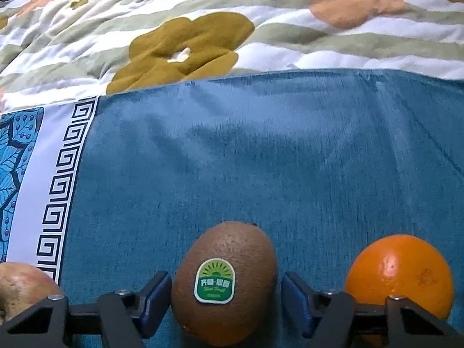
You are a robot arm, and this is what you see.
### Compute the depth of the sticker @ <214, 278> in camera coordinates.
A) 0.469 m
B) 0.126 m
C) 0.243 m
B

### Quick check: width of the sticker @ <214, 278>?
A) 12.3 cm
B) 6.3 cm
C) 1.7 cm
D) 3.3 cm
C

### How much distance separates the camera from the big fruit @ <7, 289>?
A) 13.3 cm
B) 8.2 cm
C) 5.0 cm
A

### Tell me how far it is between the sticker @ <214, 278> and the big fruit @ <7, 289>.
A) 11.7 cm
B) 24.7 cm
A

